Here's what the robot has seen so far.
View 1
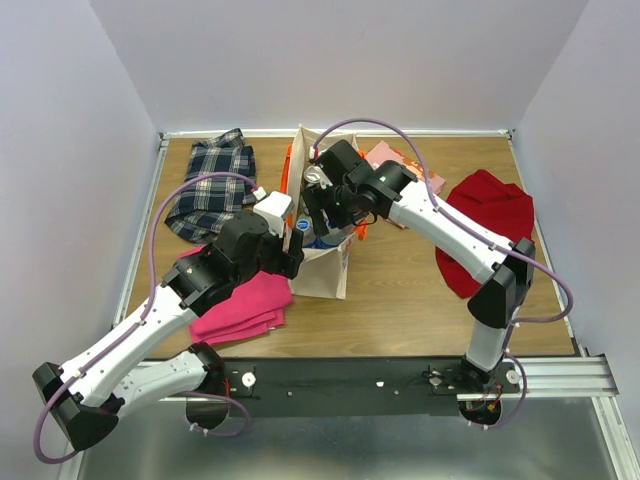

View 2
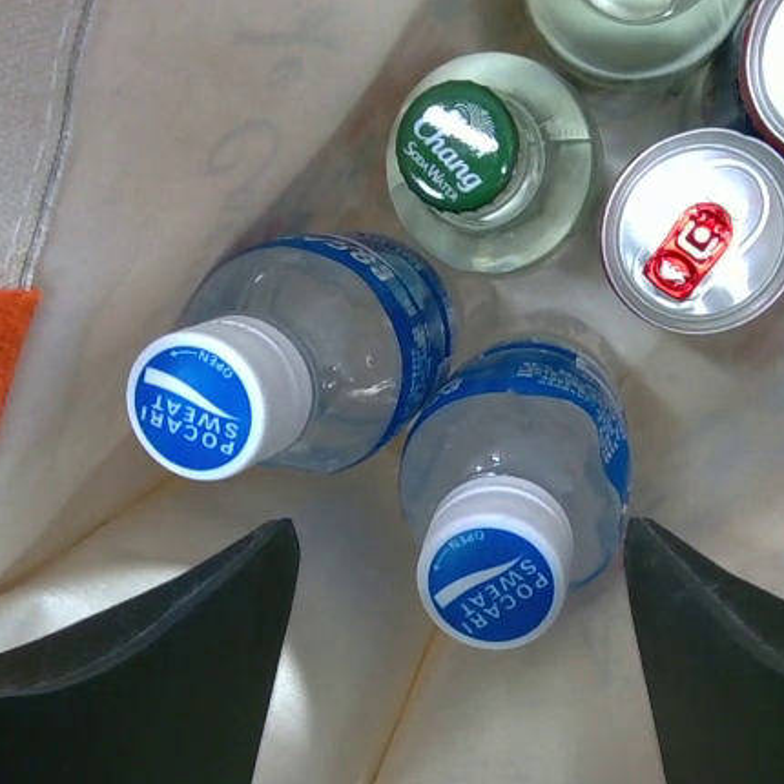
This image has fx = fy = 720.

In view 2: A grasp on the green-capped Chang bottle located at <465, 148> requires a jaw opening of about 5.8 centimeters.
